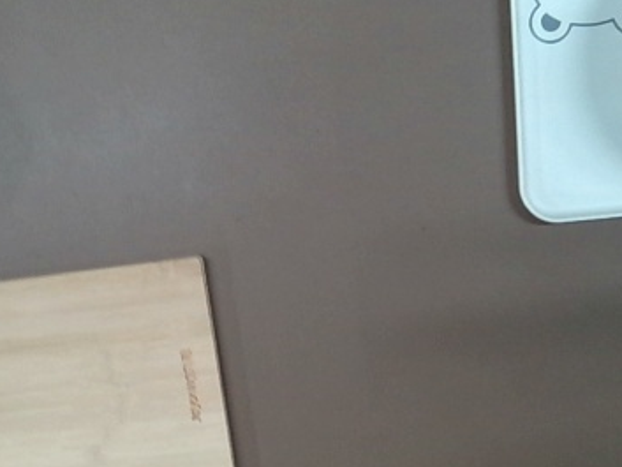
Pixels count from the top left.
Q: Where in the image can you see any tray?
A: [592, 131]
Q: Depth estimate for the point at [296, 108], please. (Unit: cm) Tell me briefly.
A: Close to 61.1 cm.
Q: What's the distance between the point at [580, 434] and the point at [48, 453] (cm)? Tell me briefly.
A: Roughly 50.5 cm in a straight line.
